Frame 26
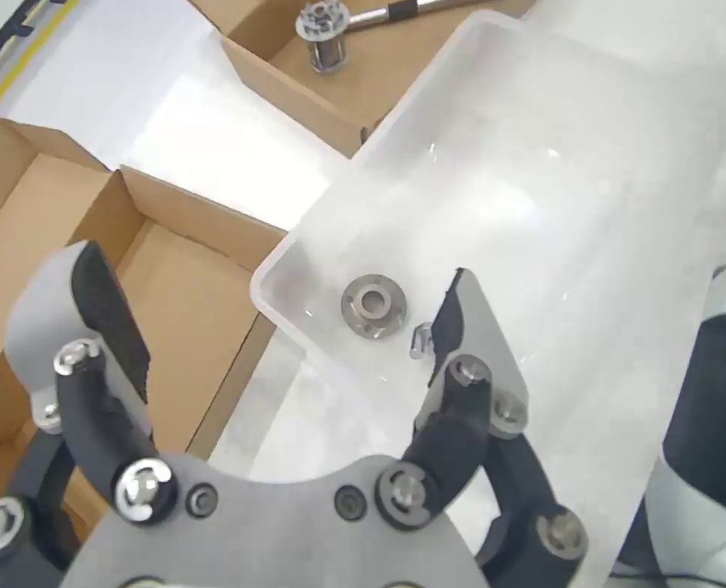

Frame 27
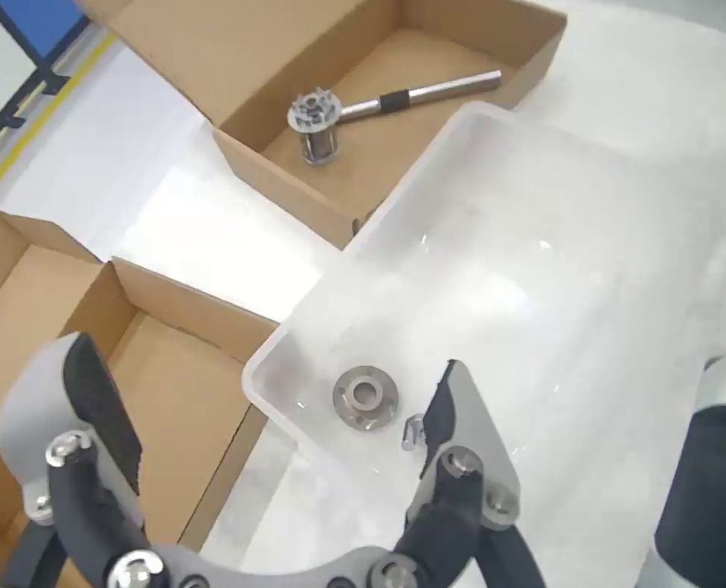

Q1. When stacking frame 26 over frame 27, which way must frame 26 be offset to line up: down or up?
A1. down

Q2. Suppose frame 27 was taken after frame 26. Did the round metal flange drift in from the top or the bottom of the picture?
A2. the top

